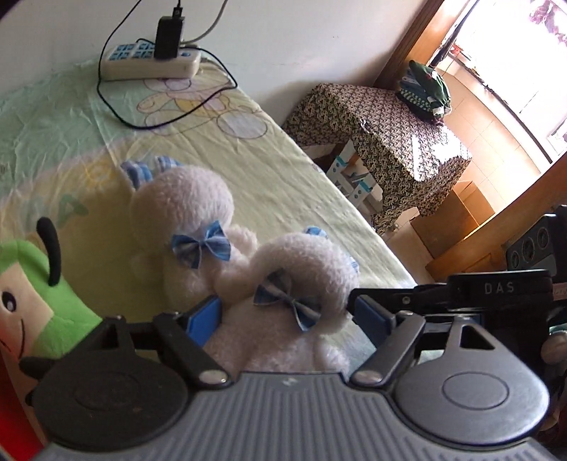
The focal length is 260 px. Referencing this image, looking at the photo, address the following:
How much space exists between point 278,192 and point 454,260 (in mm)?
1358

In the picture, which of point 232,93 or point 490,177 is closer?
point 232,93

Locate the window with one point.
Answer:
(513, 53)

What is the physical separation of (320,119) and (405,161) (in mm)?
325

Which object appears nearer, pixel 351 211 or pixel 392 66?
pixel 351 211

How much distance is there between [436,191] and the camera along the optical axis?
101.7 centimetres

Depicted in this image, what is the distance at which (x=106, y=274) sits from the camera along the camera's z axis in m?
0.17

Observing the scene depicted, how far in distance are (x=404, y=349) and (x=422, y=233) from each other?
163.0cm

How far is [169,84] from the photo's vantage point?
0.32 meters

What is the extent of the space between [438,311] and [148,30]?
2.010ft

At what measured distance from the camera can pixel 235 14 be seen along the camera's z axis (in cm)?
43.2

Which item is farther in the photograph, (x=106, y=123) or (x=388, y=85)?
(x=388, y=85)

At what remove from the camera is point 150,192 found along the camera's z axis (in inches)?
6.01

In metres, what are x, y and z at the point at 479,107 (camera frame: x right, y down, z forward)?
(1.538, -1.047, 1.561)

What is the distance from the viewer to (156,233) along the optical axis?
15.4 centimetres

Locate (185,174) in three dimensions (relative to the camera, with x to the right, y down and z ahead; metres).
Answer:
(-0.072, -0.041, 0.164)

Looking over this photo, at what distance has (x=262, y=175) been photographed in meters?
0.28

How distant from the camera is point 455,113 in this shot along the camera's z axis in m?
1.75
